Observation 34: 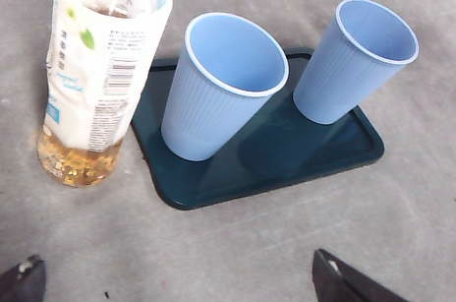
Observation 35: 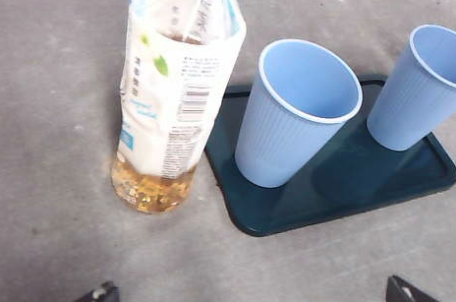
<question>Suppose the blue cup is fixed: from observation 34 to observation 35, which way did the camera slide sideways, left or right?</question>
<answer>Left</answer>
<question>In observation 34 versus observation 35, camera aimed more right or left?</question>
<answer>Right</answer>
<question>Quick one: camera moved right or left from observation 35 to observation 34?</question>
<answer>Right</answer>
